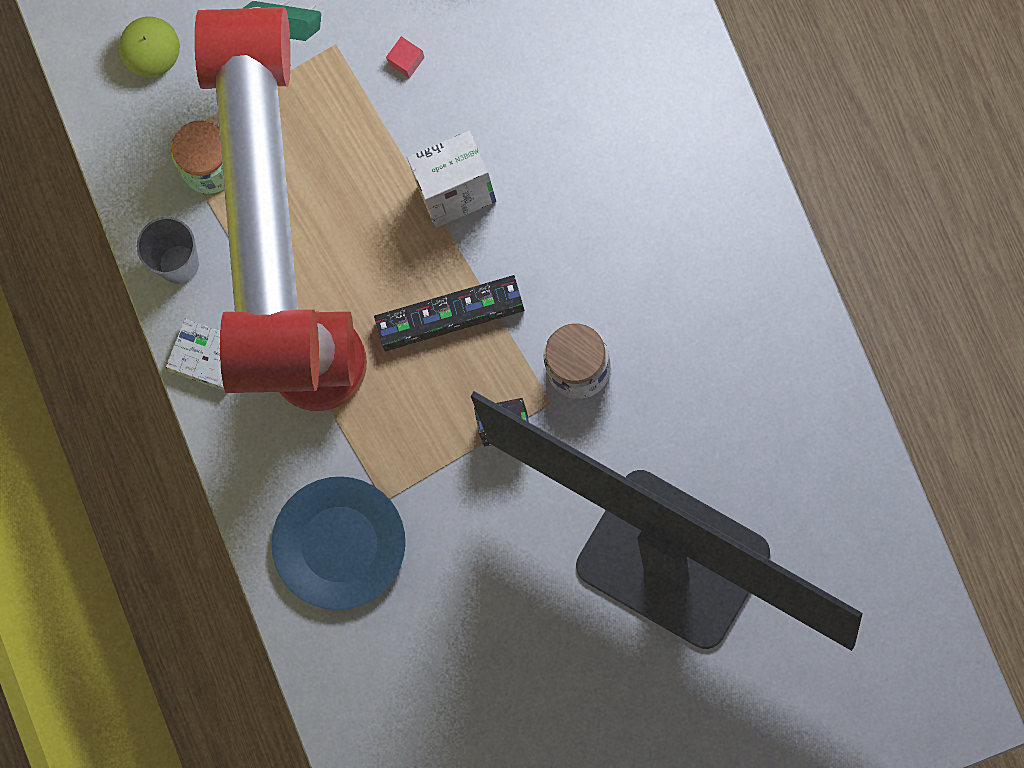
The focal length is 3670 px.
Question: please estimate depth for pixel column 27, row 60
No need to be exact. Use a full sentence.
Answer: The z-distance from the camera to pixel column 27, row 60 is 588 cm.

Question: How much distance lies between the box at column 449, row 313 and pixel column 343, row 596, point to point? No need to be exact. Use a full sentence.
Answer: The estimated distance from pixel column 343, row 596 to the box at column 449, row 313 is 40 cm.

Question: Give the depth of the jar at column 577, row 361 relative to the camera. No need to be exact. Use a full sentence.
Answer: The jar at column 577, row 361 is at a depth of 481 cm.

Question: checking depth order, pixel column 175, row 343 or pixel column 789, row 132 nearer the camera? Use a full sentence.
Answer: In the depth comparison of pixel column 175, row 343 and pixel column 789, row 132, the closer one is pixel column 175, row 343.

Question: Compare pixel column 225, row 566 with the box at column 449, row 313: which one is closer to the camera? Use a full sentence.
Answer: Weighing pixel column 225, row 566 against the box at column 449, row 313 for camera distance, the nearer is the box at column 449, row 313.

